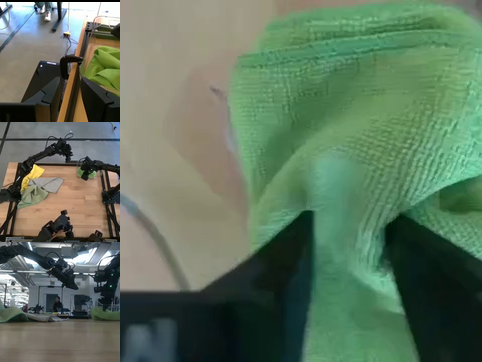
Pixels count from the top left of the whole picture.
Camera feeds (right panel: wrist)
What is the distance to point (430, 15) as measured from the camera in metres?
0.105

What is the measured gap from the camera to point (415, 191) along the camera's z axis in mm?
93

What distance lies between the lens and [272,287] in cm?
6.3

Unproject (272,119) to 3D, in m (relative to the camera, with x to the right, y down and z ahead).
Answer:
(-0.010, -0.023, 0.121)

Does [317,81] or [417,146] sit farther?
[317,81]

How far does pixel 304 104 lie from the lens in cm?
11.7

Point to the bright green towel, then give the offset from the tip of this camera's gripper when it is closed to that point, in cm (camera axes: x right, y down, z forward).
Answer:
(403,151), offset (1.2, -2.7, -1.5)

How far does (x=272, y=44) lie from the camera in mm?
115

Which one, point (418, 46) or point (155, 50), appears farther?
point (155, 50)

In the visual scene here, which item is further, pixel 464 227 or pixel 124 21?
pixel 124 21

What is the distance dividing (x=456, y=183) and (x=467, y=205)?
12 mm

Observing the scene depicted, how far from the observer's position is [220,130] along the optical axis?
0.518 ft

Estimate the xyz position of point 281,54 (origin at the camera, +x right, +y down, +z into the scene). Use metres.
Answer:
(-0.007, -0.044, 0.114)

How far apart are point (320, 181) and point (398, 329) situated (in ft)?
0.220

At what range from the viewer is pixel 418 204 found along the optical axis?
0.321 ft

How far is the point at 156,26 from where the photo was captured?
0.154 metres

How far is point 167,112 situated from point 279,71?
69mm

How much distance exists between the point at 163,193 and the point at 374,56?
0.373 feet
